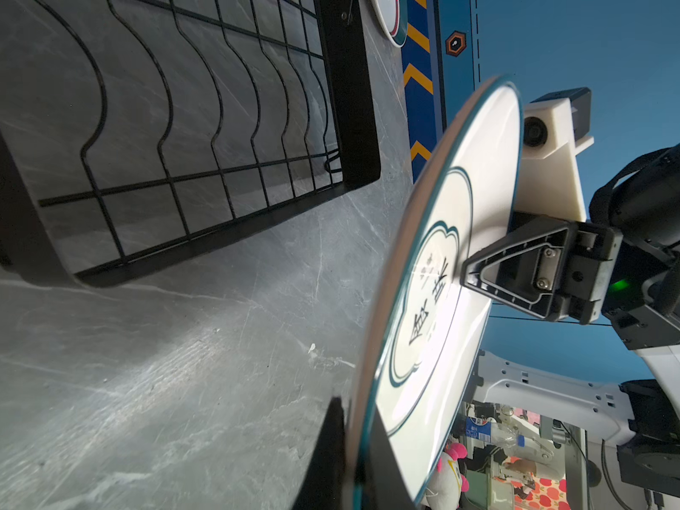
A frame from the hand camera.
- Check if pixel (110, 44) is closer to camera than pixel (471, 80). Yes or no?
- yes
- How far back from the lens is pixel (210, 143)?
- 8.4 in
- What's nearer the camera in this picture, pixel (158, 285) or pixel (676, 314)?
- pixel (158, 285)
